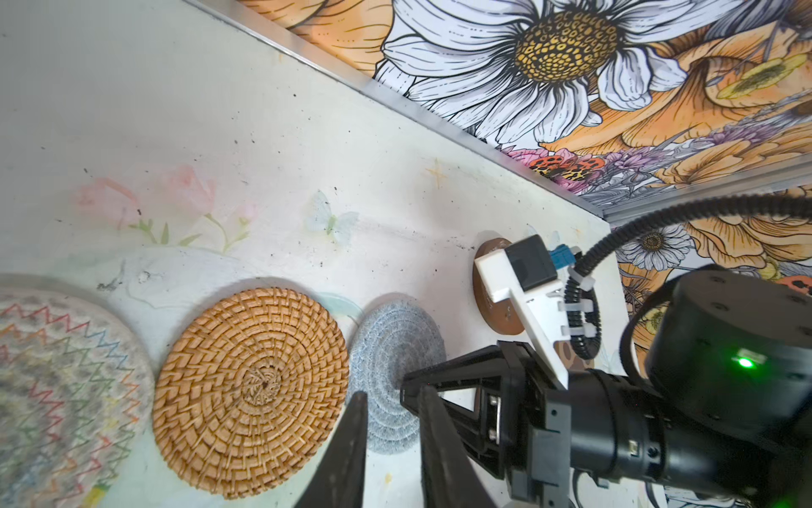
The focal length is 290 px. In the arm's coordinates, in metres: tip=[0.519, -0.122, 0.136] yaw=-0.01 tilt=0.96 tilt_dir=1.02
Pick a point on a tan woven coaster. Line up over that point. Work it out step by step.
Tan woven coaster: at (252, 382)
Going straight down, the gripper lands at: (286, 379)
Offset right in the image ≈ -0.020 m
Offset up in the image ≈ 0.000 m
Image right, in the arm's axes = (cos(yaw), sin(yaw)) = (cos(-0.01), sin(-0.01)) = (1.000, -0.010)
Image up, in the arm's axes = (-sin(yaw), cos(yaw)) = (0.010, 1.000)
Move = offset right * image right + offset up * image up = -0.020 * (1.000, -0.010) + 0.000 * (0.010, 1.000) = (-0.020, 0.000) m
Target = tip + move = (0.519, -0.122) + (-0.020, 0.000) = (0.499, -0.122) m
Length of the move = sqrt((-0.020)^2 + 0.000^2) = 0.02000 m
Lined up already (within 0.02 m)? 0.02000 >= 0.02, so no
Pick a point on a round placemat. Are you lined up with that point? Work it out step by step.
Round placemat: at (399, 344)
Going straight down, the gripper lands at: (286, 379)
Offset right in the image ≈ 0.089 m
Offset up in the image ≈ 0.019 m
Image right, in the arm's axes = (cos(yaw), sin(yaw)) = (cos(-0.01), sin(-0.01)) = (1.000, -0.010)
Image up, in the arm's axes = (-sin(yaw), cos(yaw)) = (0.010, 1.000)
Move = offset right * image right + offset up * image up = 0.089 * (1.000, -0.010) + 0.019 * (0.010, 1.000) = (0.089, 0.018) m
Target = tip + move = (0.519, -0.122) + (0.089, 0.018) = (0.608, -0.104) m
Length of the move = sqrt(0.089^2 + 0.018^2) = 0.091 m
Lined up (within 0.02 m)? 0.091 >= 0.02, so no
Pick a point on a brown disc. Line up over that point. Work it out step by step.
Brown disc: at (500, 316)
Going straight down, the gripper lands at: (286, 379)
Offset right in the image ≈ 0.232 m
Offset up in the image ≈ 0.045 m
Image right, in the arm's axes = (cos(yaw), sin(yaw)) = (cos(-0.01), sin(-0.01)) = (1.000, -0.010)
Image up, in the arm's axes = (-sin(yaw), cos(yaw)) = (0.010, 1.000)
Move = offset right * image right + offset up * image up = 0.232 * (1.000, -0.010) + 0.045 * (0.010, 1.000) = (0.232, 0.043) m
Target = tip + move = (0.519, -0.122) + (0.232, 0.043) = (0.751, -0.079) m
Length of the move = sqrt(0.232^2 + 0.043^2) = 0.236 m
Lined up already (within 0.02 m)? 0.236 >= 0.02, so no
